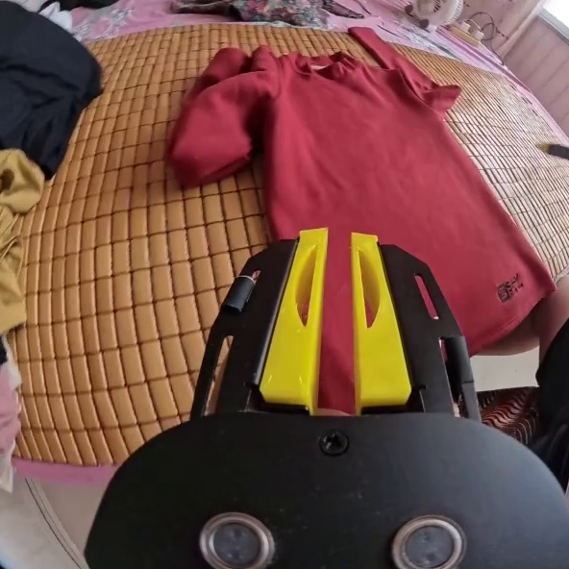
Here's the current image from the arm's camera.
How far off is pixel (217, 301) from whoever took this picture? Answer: around 33.2 cm
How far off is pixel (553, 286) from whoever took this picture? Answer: around 37.4 cm
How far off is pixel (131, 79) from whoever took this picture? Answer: around 42.7 cm
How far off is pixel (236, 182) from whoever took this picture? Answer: around 38.3 cm
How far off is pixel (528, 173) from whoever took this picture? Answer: around 51.2 cm
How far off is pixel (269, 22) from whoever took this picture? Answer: around 56.0 cm
